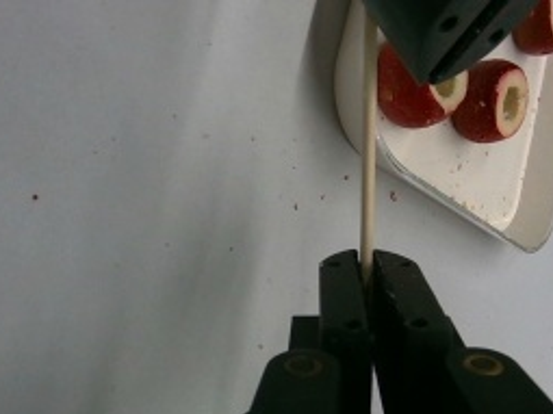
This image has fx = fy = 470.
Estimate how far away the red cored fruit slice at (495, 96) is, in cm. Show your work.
Physical size: about 3.0 cm
Edges: (479, 141), (509, 62)
Size in pixels = sqrt((509 - 479)^2 + (141 - 62)^2) = 85 px
Distance = focal length * physical size / size in pixels = 470 * 3.0 / 85 = 16.6 cm
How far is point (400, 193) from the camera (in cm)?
17.3
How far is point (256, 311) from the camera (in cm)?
13.3
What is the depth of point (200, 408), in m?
0.123
